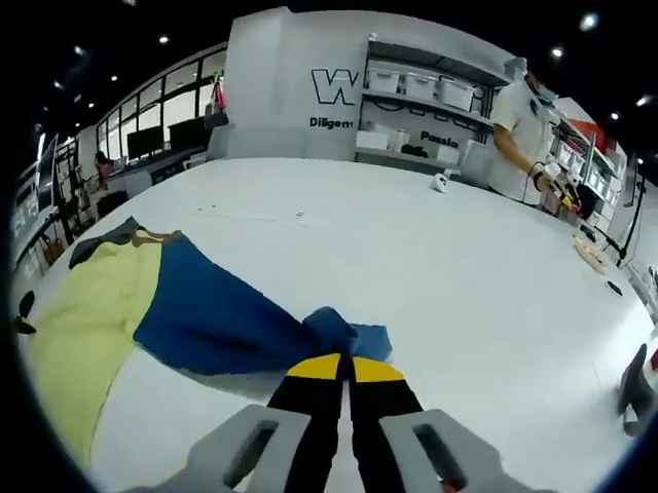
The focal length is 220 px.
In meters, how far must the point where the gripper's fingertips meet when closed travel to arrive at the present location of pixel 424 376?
0.078

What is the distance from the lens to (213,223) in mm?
341

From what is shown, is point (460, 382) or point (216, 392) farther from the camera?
point (460, 382)

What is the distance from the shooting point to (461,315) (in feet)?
0.692

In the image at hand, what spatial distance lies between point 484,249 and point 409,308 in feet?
0.800

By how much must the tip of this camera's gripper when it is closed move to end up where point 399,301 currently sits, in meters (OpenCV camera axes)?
(0.051, -0.007, 0.098)

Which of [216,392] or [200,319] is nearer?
[216,392]

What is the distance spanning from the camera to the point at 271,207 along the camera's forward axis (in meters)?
0.404

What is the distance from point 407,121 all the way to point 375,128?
0.590 metres

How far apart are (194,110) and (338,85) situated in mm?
2447

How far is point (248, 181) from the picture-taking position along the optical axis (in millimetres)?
558

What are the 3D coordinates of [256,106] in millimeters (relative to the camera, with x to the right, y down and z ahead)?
(-989, -1745, 1911)

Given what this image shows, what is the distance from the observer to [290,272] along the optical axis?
25.1 centimetres

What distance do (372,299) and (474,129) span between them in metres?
2.830

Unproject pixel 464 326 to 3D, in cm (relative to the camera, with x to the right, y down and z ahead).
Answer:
(13.1, 7.4, 19.8)

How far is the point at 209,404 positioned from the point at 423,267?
0.288 metres

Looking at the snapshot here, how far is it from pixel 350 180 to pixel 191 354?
58.3 cm

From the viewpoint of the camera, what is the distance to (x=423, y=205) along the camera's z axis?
1.598 feet

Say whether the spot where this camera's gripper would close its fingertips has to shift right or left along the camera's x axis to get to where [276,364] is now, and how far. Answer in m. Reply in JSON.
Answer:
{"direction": "left", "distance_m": 0.065}

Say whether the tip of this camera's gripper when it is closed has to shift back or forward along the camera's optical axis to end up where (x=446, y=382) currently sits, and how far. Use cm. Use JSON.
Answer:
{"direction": "forward", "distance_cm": 1.9}

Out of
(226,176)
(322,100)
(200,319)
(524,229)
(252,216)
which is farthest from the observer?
(322,100)

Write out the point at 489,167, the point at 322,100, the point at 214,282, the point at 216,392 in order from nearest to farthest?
the point at 216,392
the point at 214,282
the point at 489,167
the point at 322,100

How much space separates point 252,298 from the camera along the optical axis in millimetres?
208

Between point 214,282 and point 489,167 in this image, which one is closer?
point 214,282

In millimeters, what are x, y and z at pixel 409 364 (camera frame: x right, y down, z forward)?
(58, 92, 164)

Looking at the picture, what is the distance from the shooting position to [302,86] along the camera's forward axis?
189.6 cm

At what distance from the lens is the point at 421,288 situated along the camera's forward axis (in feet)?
0.809
